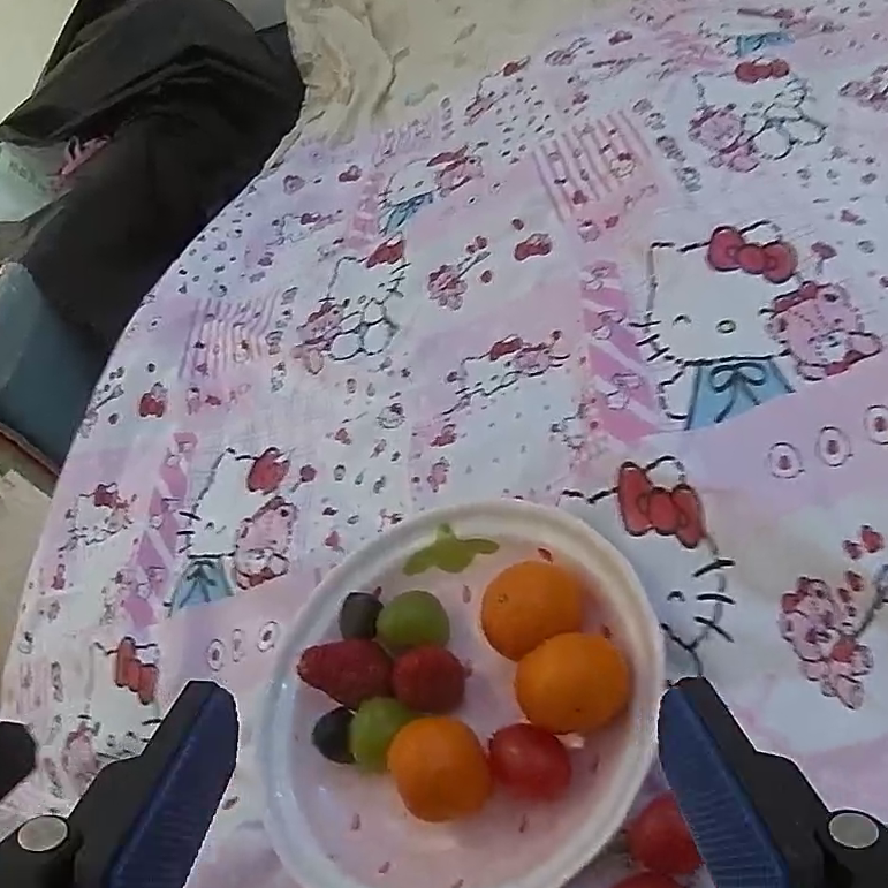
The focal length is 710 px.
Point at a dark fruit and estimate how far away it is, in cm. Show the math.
Position in the image: (427, 677)
Opposite edges: (392, 679), (464, 679)
Apparent span = 464 - 392 = 72 px
True span ≈ 3.2 cm
Depth = focal length * true span / apparent span = 710 * 3.2 / 72 = 31.6 cm
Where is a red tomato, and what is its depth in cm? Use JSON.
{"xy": [530, 760], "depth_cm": 25.9}
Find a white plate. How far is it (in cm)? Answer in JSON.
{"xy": [389, 870], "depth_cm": 27.5}
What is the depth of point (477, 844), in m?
0.270
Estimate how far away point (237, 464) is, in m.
0.484
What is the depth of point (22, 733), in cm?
18.6
